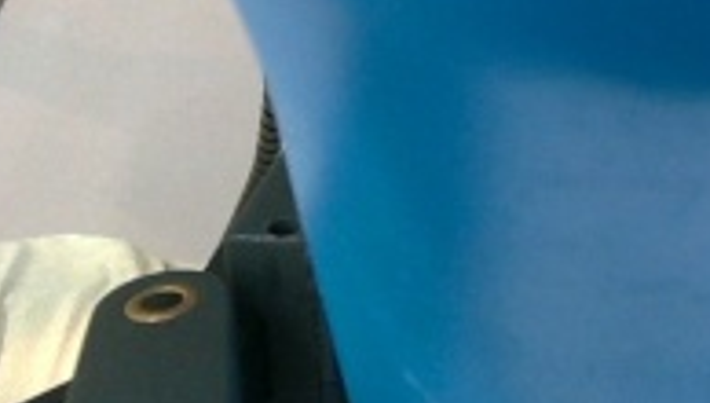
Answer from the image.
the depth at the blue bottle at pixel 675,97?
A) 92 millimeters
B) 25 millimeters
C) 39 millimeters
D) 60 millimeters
C)

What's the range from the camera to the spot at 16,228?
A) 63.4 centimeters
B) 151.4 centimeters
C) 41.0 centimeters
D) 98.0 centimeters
A)

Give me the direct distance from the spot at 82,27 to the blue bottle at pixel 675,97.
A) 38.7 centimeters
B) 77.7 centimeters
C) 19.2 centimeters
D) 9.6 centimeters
B)

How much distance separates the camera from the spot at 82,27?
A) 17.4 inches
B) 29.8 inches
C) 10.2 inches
B)

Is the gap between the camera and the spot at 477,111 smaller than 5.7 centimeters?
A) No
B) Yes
B)

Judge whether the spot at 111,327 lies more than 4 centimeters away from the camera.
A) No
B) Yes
B)

